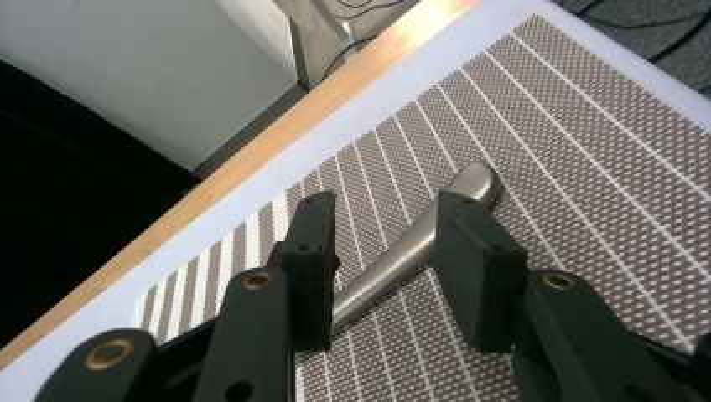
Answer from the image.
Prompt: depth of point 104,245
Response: Approx. 141.6 centimeters.

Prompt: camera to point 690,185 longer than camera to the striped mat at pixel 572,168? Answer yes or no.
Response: No.

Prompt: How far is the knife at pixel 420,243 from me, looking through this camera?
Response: Approx. 13.0 centimeters.

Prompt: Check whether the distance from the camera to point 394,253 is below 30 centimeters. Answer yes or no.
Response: Yes.

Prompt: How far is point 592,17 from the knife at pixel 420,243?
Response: Approx. 111.7 centimeters.

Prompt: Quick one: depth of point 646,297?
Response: Approx. 9.2 centimeters.

